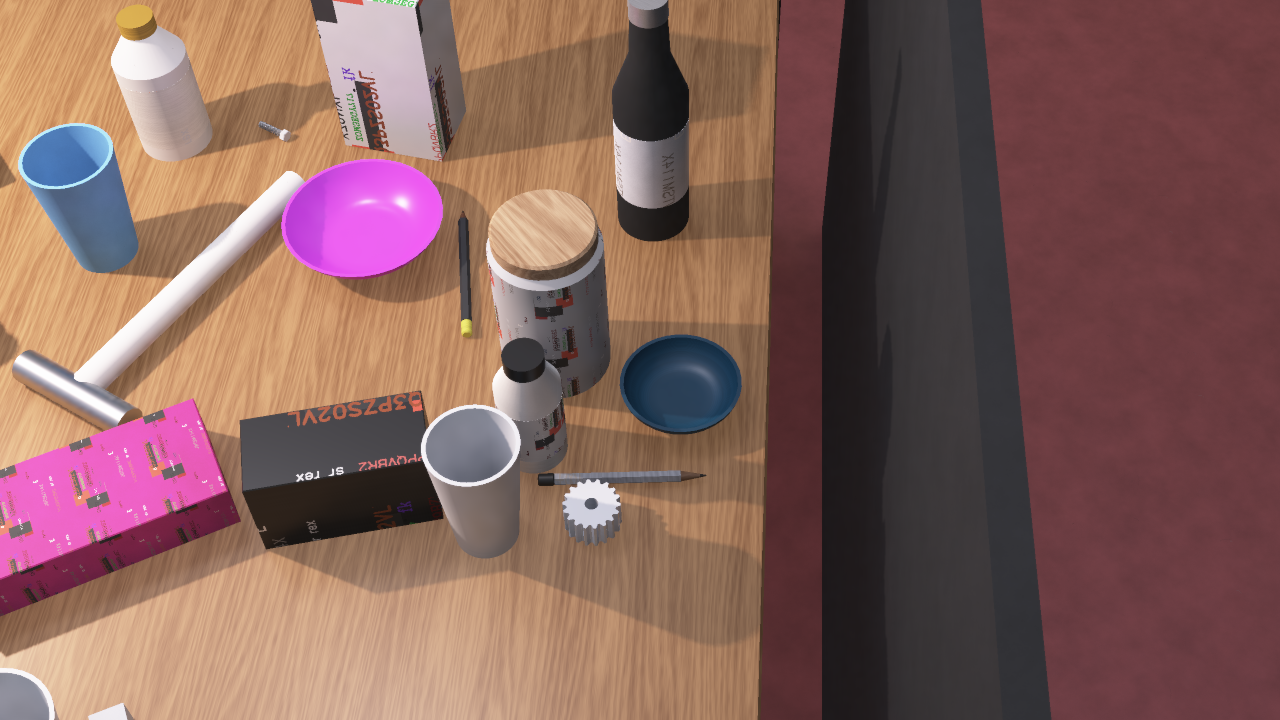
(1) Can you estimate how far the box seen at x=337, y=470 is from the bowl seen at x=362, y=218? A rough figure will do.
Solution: 1 ft.
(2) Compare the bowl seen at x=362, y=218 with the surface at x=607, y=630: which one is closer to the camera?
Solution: The surface at x=607, y=630.
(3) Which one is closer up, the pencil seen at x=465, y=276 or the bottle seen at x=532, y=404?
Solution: The bottle.
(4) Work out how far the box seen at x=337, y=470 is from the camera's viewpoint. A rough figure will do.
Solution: 3 ft.
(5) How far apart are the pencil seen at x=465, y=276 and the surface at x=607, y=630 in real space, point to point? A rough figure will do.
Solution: 1 ft.
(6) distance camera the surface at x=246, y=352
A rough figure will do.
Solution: 4 ft.
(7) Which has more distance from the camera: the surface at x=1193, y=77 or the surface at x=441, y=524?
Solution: The surface at x=1193, y=77.
